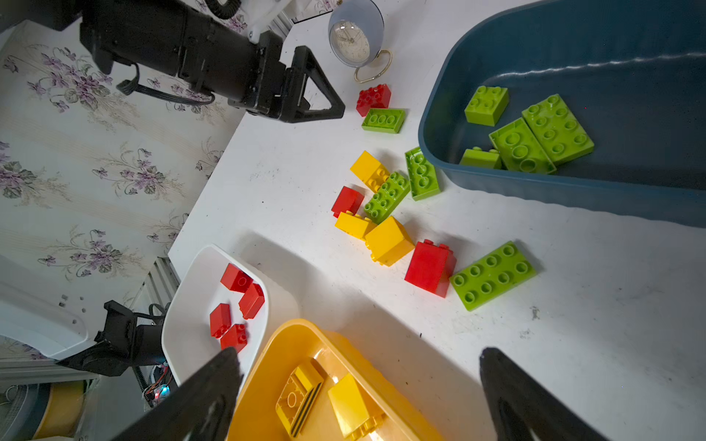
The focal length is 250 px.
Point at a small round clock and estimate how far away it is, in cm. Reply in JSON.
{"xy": [353, 38], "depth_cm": 38.5}
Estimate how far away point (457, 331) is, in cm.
22.6
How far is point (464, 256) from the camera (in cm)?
24.5
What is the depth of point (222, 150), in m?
0.741
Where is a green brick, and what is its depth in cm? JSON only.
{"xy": [492, 274], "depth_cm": 21.7}
